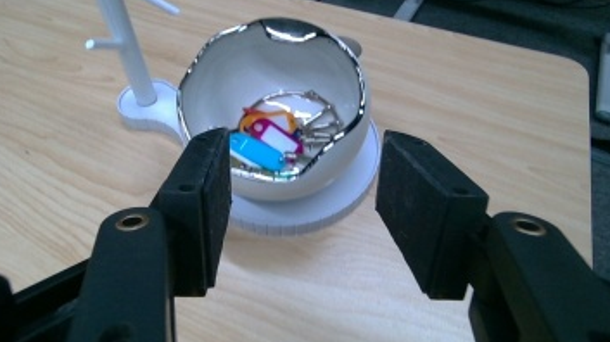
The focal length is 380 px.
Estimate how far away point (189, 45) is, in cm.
44.8
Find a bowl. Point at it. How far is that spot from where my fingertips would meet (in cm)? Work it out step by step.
Where the fingertips would meet: pixel (303, 168), depth ≈ 11.2 cm
Bowl: pixel (273, 83), depth ≈ 33.2 cm
Forward = object depth − fingertip depth = 33.2 − 11.2 = 22.0 cm
Right of the fingertips ≈ -0.9 cm
Down from the fingertips ≈ -6.2 cm
Distance = √(forward² + right² + down²) = √(22.0² + (-0.9)² + (-6.2)²) = 22.9 cm
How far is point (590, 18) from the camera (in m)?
1.541
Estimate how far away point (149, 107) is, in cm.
36.3
